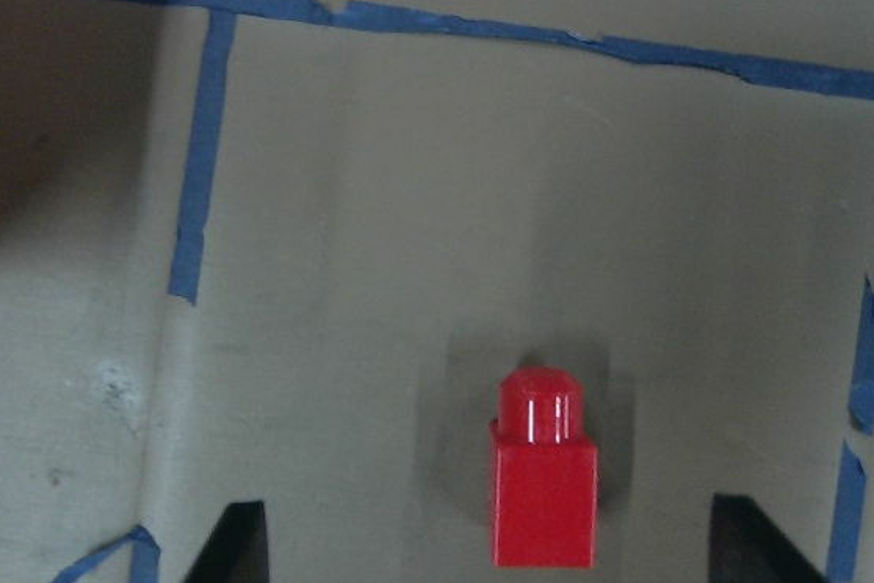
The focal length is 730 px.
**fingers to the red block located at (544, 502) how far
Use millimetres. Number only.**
67

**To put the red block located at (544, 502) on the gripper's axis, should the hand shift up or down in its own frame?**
down

